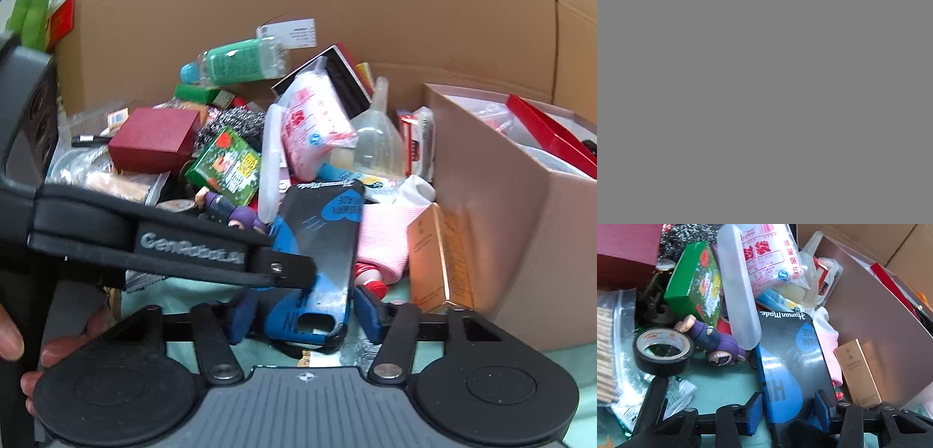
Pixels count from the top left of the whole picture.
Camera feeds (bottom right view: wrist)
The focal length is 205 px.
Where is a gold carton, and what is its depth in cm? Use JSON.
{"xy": [858, 373], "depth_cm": 22.2}
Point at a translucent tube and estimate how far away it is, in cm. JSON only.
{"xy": [737, 283], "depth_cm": 18.2}
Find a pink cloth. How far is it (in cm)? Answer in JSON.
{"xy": [832, 337], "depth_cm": 25.9}
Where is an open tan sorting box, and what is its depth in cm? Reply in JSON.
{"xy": [876, 306], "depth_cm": 23.3}
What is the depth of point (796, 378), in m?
0.175
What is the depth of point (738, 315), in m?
0.180
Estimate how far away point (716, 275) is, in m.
0.174
